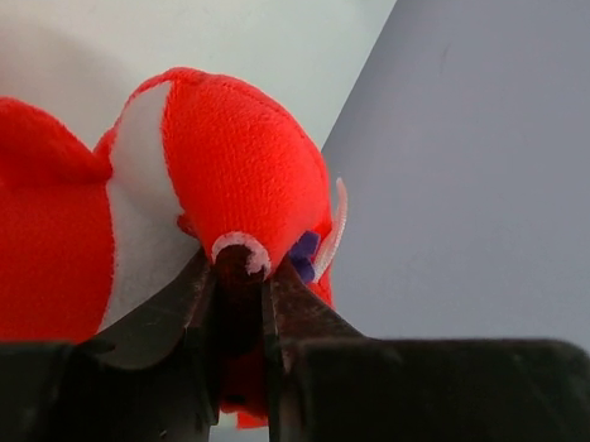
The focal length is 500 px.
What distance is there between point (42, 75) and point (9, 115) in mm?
105

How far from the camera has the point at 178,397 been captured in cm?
6.9

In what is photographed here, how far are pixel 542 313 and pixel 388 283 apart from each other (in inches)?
6.82

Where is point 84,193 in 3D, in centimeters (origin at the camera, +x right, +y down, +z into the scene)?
(-5.8, -0.7, 13.3)

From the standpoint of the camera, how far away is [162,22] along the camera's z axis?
262 mm

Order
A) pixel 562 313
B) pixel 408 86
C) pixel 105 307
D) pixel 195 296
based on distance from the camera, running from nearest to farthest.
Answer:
1. pixel 195 296
2. pixel 105 307
3. pixel 562 313
4. pixel 408 86

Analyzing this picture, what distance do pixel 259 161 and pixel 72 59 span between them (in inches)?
5.98

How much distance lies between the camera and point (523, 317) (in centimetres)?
58.4

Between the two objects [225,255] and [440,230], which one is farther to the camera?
[440,230]

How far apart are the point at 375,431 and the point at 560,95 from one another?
0.641 metres

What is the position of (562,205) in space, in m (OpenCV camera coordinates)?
(0.302, -0.018, 0.574)

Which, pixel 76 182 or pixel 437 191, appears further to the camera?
pixel 437 191

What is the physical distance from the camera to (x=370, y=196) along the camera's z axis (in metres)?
0.637

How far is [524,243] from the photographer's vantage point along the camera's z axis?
58.5cm

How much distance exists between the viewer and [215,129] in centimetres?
12.3

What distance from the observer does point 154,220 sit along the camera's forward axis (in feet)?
0.422

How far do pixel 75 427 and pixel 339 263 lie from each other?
0.612 m

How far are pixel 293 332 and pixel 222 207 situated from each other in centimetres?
4.2

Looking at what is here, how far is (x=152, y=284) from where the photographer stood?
0.417 ft

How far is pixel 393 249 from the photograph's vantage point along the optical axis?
62.8 centimetres

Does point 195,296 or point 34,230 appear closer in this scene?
point 195,296

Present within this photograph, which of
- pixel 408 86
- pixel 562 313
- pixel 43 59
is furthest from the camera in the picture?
pixel 408 86

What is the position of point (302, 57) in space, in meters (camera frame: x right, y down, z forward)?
(0.007, -0.148, 0.441)
